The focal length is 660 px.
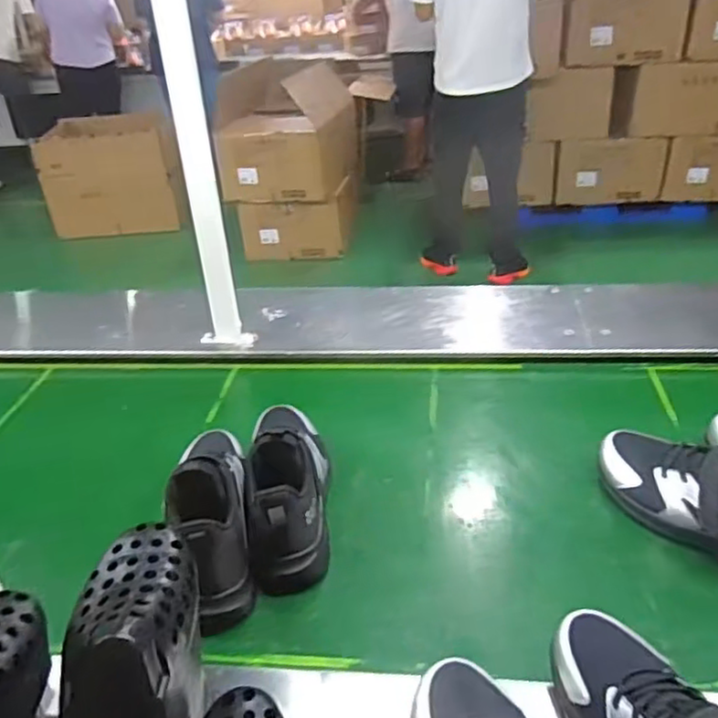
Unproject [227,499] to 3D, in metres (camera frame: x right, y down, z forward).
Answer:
(-0.141, 0.150, 0.710)

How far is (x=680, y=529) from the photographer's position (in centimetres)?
72.7

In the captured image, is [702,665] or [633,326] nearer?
[702,665]

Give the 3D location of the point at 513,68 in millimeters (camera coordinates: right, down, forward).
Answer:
(571, -1069, 2442)

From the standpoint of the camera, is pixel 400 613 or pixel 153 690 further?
pixel 400 613

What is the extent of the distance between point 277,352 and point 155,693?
2.372ft

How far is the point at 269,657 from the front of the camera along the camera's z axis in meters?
0.638

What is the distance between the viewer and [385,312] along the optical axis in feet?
3.990

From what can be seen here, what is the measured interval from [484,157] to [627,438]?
6.790ft

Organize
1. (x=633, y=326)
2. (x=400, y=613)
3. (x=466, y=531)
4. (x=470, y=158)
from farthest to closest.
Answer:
(x=470, y=158), (x=633, y=326), (x=466, y=531), (x=400, y=613)

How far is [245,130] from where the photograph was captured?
2766 mm

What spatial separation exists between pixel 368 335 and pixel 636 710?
2.545 ft

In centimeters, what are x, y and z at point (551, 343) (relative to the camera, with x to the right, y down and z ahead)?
(31.7, -2.6, 109.2)

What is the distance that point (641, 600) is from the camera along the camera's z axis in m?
0.672

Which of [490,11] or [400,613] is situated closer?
[400,613]

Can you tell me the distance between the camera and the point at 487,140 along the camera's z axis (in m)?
2.599

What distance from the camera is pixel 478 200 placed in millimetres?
2752

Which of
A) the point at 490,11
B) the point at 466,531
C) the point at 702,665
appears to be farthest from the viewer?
the point at 490,11

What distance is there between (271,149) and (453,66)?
0.831 m

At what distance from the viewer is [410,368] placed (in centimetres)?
108.6

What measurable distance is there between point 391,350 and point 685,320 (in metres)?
0.501

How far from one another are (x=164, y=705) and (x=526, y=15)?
8.260 feet

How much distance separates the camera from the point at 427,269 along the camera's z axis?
2937 mm
